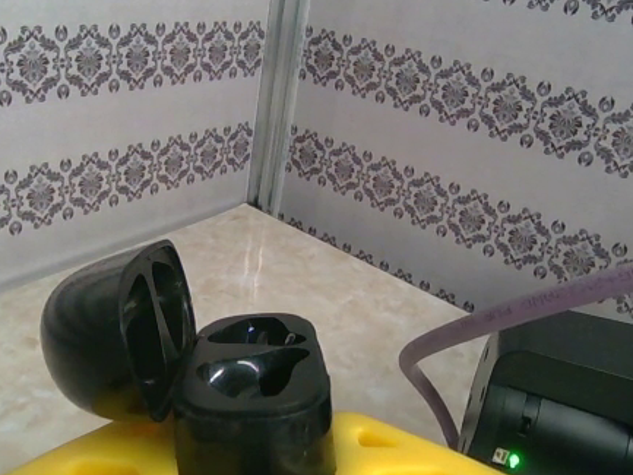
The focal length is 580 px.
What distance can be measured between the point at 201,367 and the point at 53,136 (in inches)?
21.49

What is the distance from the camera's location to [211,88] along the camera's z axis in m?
0.702

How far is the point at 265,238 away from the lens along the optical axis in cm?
71.1

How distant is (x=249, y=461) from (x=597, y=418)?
178 millimetres

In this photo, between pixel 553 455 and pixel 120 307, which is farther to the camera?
pixel 553 455

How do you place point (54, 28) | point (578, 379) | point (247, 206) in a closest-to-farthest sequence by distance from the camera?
point (578, 379)
point (54, 28)
point (247, 206)

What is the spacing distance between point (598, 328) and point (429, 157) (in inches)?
19.12

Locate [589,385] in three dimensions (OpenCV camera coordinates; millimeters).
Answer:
(91, 49, 202)

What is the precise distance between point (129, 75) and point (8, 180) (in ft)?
0.553

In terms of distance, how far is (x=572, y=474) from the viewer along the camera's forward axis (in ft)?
0.675

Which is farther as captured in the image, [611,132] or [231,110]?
[231,110]

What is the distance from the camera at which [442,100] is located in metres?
0.663

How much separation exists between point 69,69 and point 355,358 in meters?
0.390

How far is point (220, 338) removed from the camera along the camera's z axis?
9.1 cm

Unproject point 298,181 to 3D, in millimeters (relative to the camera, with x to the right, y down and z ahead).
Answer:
(-26, -79, 822)

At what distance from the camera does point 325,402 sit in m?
0.071

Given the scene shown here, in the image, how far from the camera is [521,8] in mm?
587

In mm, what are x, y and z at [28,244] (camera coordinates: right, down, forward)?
(-300, 8, 572)

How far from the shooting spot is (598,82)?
568mm

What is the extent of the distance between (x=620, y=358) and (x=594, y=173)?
0.434 meters

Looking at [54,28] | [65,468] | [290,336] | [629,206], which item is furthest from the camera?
[629,206]

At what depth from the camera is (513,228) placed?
2.156 ft

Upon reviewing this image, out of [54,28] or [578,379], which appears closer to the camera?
[578,379]
